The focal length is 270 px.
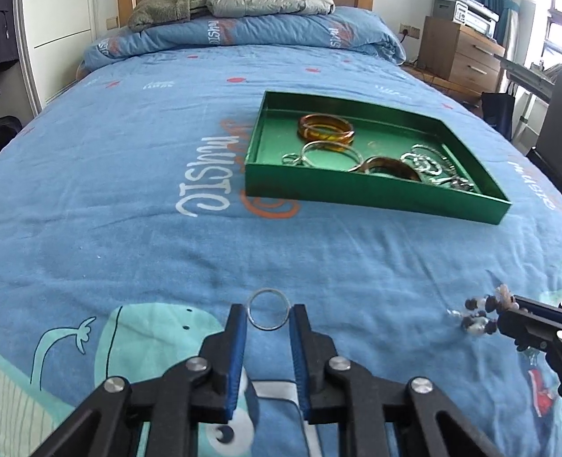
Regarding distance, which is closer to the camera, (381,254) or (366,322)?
(366,322)

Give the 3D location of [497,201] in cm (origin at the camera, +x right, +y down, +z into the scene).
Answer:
(23.8, -3.3, 23.0)

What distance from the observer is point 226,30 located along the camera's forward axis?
0.94 metres

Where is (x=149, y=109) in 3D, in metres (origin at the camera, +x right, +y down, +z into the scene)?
(-0.227, -0.210, 0.406)

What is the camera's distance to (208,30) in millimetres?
926

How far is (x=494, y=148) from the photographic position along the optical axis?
1.439 feet

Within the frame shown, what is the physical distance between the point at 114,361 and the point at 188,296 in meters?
0.07

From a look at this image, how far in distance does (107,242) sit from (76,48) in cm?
168.4

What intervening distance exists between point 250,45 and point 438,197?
42.73 inches

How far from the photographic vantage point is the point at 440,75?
1380mm

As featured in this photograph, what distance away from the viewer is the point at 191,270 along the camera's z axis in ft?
0.62

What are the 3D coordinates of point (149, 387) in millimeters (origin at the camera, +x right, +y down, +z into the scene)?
(-39, 47, 65)

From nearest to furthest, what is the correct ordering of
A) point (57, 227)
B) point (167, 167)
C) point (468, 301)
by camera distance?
1. point (468, 301)
2. point (57, 227)
3. point (167, 167)

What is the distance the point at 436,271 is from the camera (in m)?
0.20

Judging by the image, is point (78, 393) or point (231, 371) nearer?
point (231, 371)

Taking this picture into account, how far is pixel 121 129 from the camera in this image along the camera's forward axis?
35.4 cm

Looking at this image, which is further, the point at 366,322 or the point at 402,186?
the point at 402,186

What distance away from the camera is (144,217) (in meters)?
0.22

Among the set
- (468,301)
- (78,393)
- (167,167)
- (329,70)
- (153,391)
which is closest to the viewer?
(153,391)

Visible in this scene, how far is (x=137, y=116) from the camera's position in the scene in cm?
39.0

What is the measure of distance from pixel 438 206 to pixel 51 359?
0.36 metres

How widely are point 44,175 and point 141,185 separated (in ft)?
0.65

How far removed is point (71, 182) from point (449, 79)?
1.93 m
